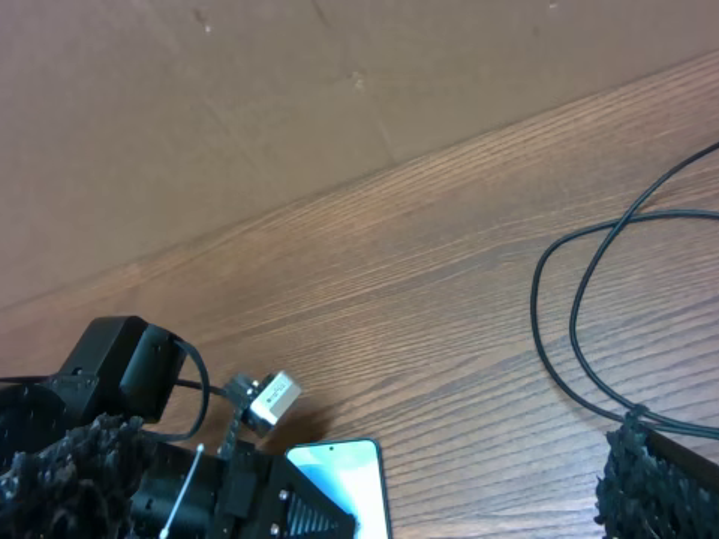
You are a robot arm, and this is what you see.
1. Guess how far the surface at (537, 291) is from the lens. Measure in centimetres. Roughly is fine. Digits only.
41
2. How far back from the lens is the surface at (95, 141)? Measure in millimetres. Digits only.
524
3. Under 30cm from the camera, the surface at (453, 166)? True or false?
False
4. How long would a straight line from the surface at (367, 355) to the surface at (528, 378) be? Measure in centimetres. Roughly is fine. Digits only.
14
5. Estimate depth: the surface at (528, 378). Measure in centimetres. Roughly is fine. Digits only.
38
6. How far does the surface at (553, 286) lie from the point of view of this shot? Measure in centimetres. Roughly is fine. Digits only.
41
